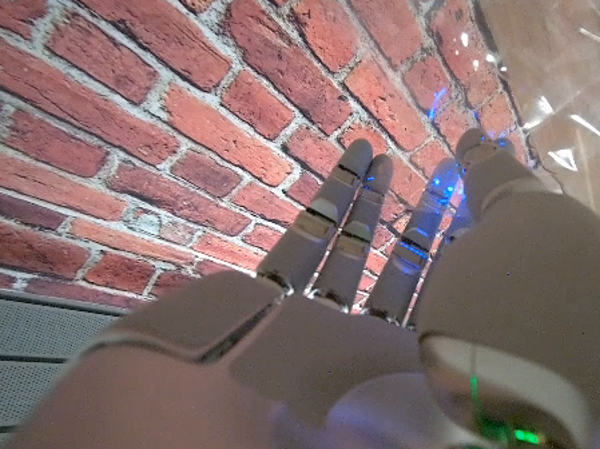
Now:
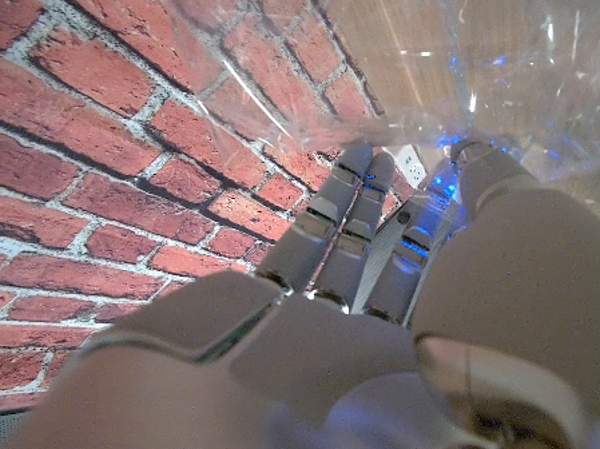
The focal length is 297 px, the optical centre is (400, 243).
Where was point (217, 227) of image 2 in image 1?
[392, 239]
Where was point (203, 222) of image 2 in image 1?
[386, 234]
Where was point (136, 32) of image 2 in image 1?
[390, 119]
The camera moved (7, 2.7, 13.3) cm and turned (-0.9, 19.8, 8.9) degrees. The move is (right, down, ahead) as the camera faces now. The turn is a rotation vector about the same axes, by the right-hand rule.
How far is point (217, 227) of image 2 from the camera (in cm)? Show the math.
In image 1: (392, 239)
Lens distortion: small
Corrected for the turn = (392, 239) rotated by (0.9, -19.8, -8.9) degrees = (283, 244)
Disparity in x = 283 - 217 = 66 px
Pixels from centre = 283 - 400 = -117 px
Depth = (focal length * move right - pixels from centre * move ahead) / disparity = (297 * 7 - (-117) * 13.3) / 66 = (2079 - (-1556.1)) / 66 = 3635.1 / 66 = 55.1 cm
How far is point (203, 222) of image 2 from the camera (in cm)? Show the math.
In image 1: (386, 234)
Lens distortion: small
Corrected for the turn = (386, 234) rotated by (0.9, -19.8, -8.9) degrees = (276, 239)
Disparity in x = 276 - 203 = 73 px
Pixels from centre = 276 - 400 = -124 px
Depth = (focal length * move right - pixels from centre * move ahead) / disparity = (297 * 7 - (-124) * 13.3) / 73 = (2079 - (-1649.2)) / 73 = 3728.2 / 73 = 51.1 cm
